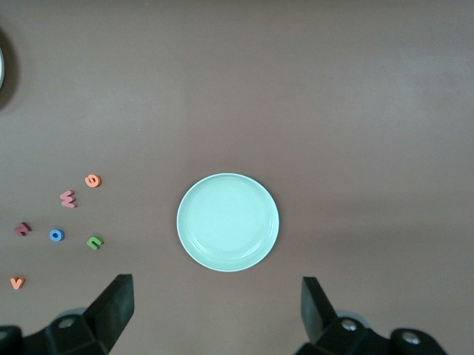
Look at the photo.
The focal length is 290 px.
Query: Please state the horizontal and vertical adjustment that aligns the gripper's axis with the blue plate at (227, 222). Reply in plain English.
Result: The gripper should go 0.8cm left and 7.6cm down.
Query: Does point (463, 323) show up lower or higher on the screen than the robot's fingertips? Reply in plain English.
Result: Point (463, 323) is lower in the picture.
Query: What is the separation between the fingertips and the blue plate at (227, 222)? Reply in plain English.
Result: The gap is 41.5cm.
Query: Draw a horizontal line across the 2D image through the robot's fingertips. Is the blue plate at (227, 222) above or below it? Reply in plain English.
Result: The blue plate at (227, 222) appears above the robot's fingertips in the 2D image.
